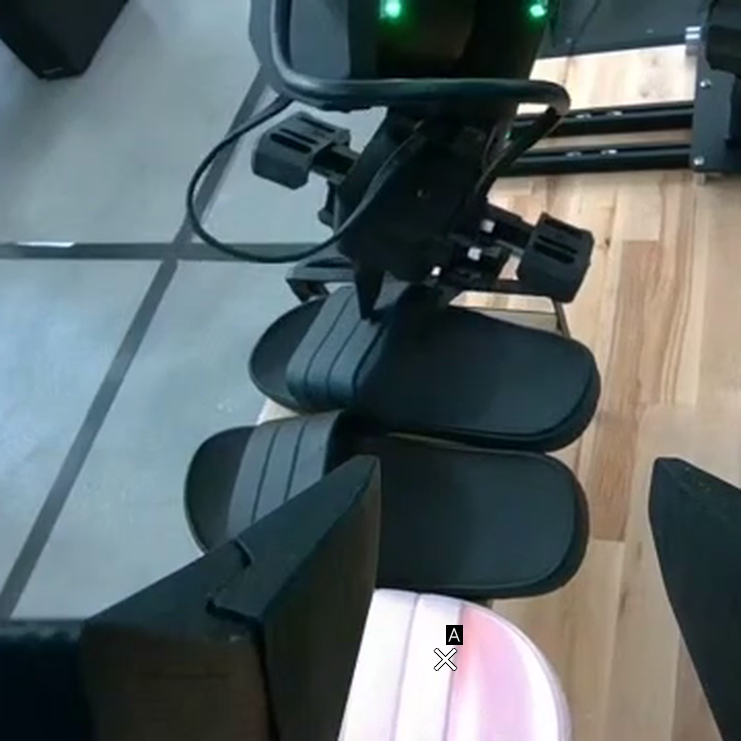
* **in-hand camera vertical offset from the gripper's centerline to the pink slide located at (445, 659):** down by 180 millimeters
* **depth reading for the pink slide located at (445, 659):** 318 millimeters
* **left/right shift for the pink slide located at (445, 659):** left by 21 millimeters
